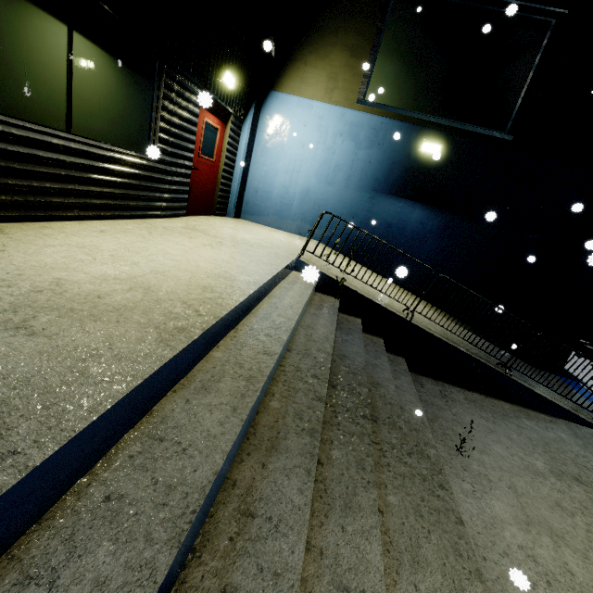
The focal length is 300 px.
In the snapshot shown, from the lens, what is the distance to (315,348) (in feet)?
11.3

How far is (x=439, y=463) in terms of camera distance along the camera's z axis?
3.26 meters

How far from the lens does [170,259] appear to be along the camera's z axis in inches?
135

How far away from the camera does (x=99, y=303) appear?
2070 mm

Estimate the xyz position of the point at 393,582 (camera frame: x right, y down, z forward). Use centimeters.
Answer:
(60, 178, 185)

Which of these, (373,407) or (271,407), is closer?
(271,407)

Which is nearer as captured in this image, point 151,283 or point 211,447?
point 211,447

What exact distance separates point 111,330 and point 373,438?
8.45ft

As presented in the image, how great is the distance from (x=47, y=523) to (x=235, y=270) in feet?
9.51

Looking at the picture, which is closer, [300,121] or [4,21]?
[4,21]

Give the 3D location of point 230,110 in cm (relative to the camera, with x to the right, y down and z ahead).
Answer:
(-158, -442, 706)

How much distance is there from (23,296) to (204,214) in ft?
19.8

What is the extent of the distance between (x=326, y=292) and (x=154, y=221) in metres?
3.35

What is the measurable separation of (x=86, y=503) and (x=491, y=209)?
9496 millimetres

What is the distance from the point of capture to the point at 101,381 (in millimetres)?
1396

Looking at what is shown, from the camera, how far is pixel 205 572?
4.12 feet

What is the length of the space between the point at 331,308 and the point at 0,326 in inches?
158

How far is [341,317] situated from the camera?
17.8 ft

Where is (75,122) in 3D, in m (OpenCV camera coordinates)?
(-2.74, -2.15, 3.67)

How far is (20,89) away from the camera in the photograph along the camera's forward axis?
9.93ft

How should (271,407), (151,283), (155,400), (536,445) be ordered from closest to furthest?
(155,400) < (271,407) < (151,283) < (536,445)

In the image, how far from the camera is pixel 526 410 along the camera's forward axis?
5434 mm

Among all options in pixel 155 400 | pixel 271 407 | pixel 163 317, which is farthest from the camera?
pixel 271 407
